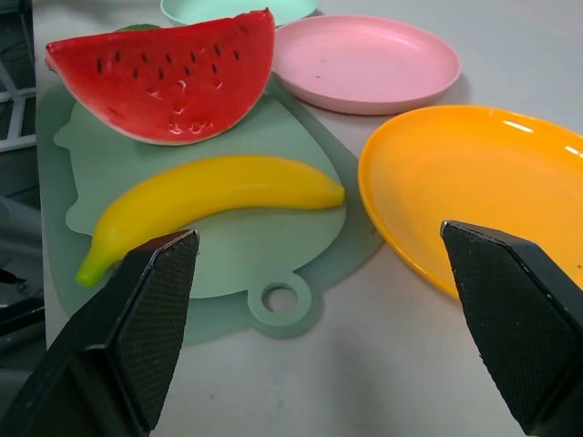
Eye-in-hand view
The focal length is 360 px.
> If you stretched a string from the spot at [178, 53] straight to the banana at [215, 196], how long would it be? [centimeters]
Roughly 11.4 cm in a straight line.
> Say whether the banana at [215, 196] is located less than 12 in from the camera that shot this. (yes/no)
Yes.
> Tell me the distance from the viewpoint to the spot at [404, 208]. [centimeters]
It's roughly 23.3 cm from the lens.
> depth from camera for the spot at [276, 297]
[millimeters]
About 192 mm from the camera.
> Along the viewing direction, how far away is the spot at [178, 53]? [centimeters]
The depth is 24.8 cm.
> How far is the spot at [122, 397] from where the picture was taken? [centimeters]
The depth is 6.0 cm.
